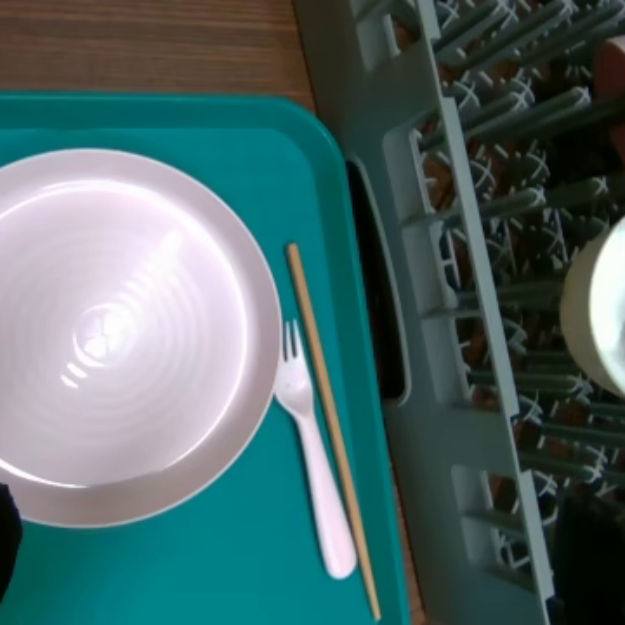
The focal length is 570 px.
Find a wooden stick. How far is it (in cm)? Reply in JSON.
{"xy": [292, 249], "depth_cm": 33.7}
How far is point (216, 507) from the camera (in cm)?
31.6
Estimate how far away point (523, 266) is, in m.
0.397
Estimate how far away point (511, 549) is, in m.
0.298
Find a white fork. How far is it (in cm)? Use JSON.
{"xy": [292, 379], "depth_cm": 33.0}
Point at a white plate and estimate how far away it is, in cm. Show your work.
Pixel: (87, 322)
Edge pixels: (84, 150), (84, 525)
Apparent size = 525 - 150 = 375 px
Actual size ~ 18.5 cm
Depth = focal length * actual size / apparent size = 570 * 18.5 / 375 = 28.1 cm
